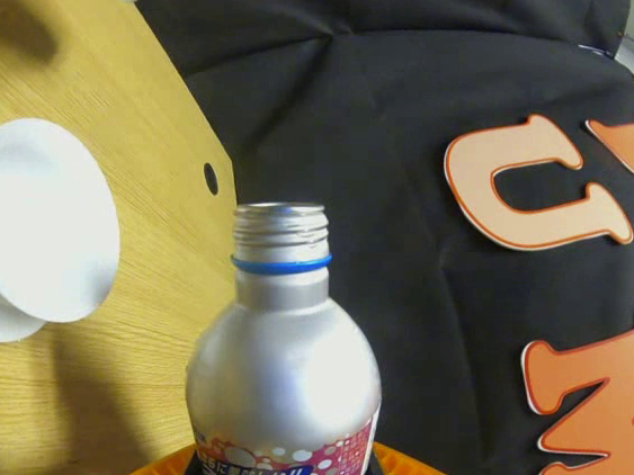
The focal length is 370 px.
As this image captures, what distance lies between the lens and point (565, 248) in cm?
48.2

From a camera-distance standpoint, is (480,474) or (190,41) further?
(190,41)

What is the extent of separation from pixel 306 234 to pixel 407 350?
1.481 ft

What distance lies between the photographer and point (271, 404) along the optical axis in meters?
0.080

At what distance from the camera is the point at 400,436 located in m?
0.434

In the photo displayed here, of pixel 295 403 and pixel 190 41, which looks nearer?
pixel 295 403

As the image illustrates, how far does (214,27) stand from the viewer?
0.547 metres

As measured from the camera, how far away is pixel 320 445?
81 millimetres

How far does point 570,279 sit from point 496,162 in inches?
10.10

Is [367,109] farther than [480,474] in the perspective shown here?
Yes

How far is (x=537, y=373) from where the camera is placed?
1.350ft

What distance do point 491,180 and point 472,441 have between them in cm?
46.5

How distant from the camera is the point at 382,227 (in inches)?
22.69

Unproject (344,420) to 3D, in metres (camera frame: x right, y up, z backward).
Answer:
(0.008, -0.055, -0.085)

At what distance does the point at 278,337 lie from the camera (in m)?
0.089

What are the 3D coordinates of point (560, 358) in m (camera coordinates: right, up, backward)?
(0.360, -0.178, -0.409)

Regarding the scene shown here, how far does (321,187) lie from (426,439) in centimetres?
49.8

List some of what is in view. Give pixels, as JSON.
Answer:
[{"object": "water bottle", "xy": [282, 379]}]
